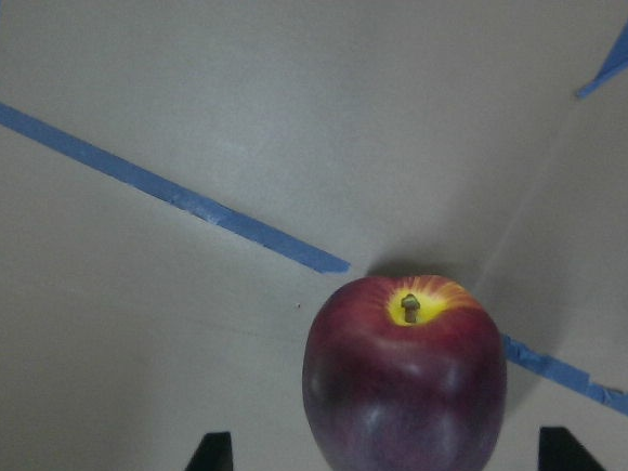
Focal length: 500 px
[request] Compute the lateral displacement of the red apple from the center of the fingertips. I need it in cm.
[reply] right 0.7 cm
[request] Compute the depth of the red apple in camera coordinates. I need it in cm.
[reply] 15.8 cm
